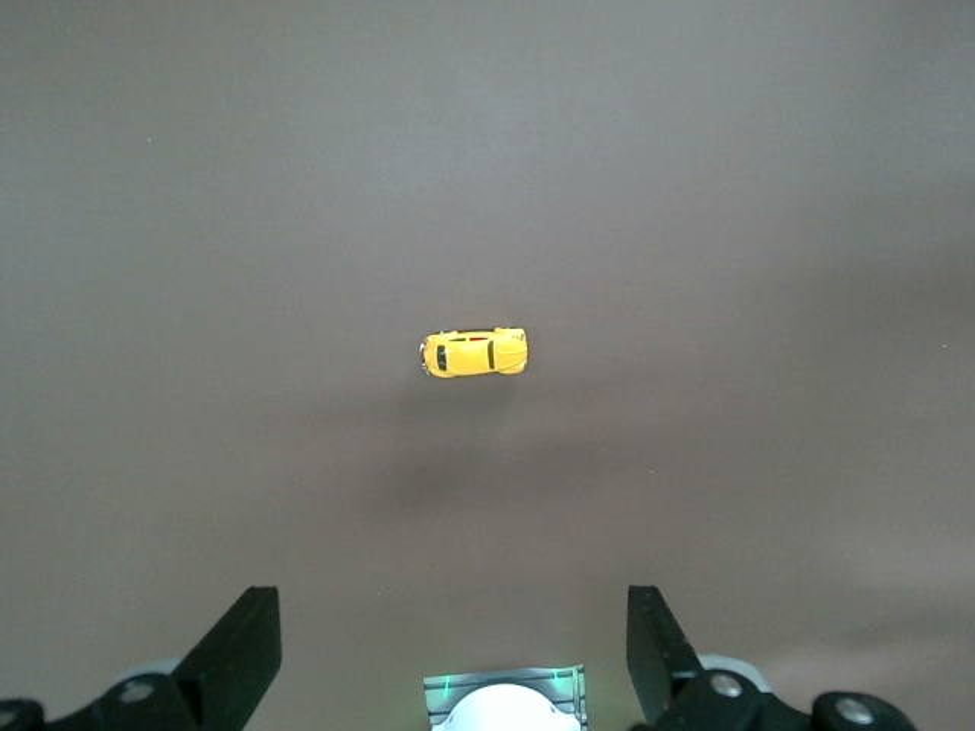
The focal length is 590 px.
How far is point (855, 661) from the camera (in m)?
0.717
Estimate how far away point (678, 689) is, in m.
0.111
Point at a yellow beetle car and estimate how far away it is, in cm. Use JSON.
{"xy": [451, 354], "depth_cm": 59.0}
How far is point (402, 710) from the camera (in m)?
0.720
